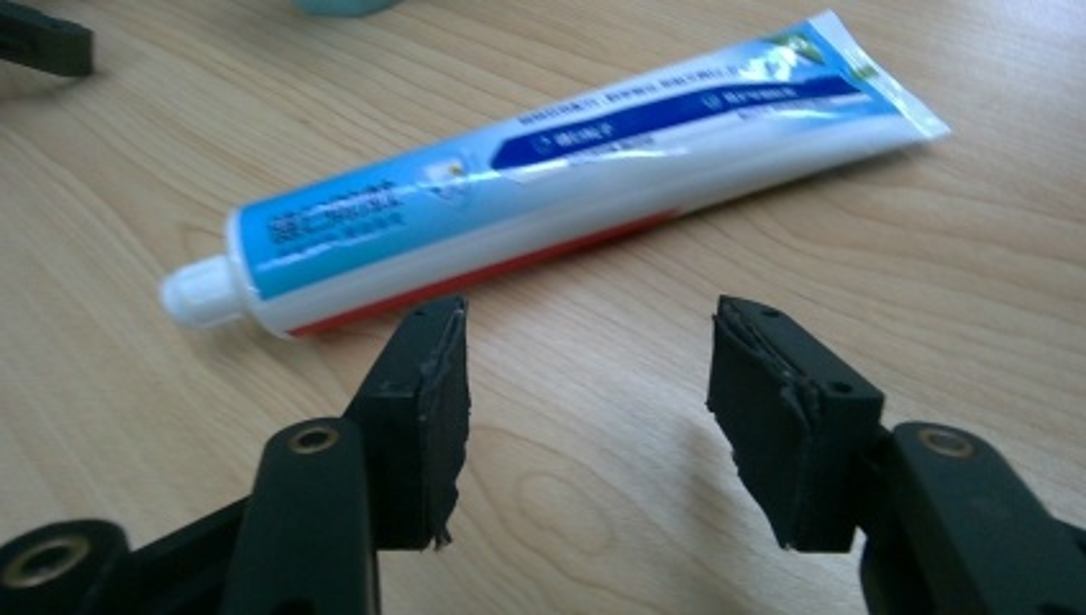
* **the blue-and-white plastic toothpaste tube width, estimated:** 0.036m
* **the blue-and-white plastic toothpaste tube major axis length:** 0.214m
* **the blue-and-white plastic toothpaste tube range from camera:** 0.139m
